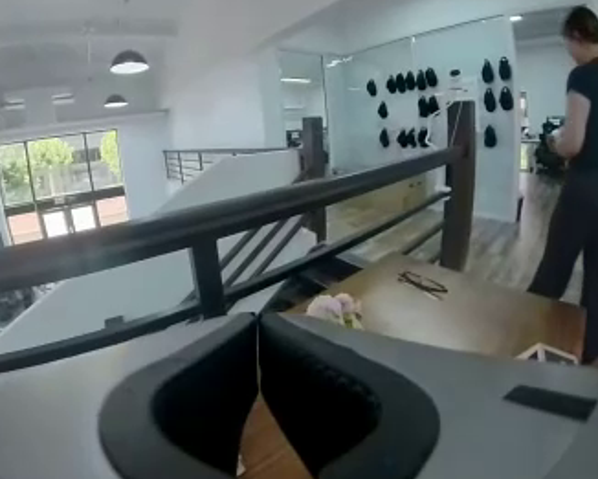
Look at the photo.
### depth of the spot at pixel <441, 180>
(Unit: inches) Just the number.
56.5

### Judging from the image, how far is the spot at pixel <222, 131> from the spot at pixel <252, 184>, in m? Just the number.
2.204

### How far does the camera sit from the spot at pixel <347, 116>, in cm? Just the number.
417.4

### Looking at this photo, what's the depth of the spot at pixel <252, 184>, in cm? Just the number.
235.1

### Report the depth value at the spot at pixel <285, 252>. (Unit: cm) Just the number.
270.6

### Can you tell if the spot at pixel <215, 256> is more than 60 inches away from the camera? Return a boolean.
false

